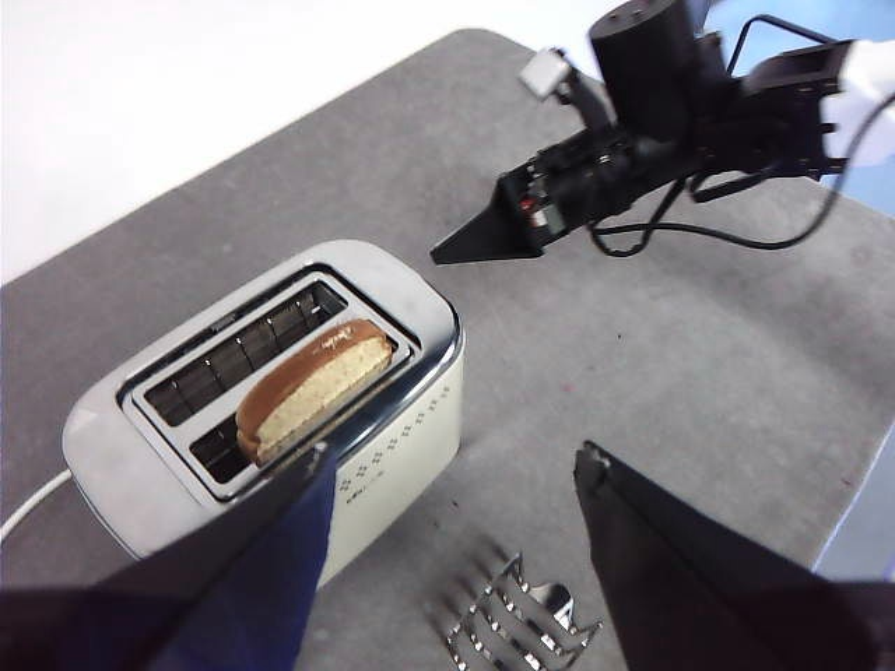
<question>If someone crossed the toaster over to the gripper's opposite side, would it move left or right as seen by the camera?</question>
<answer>right</answer>
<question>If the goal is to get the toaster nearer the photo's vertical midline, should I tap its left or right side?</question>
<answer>left</answer>
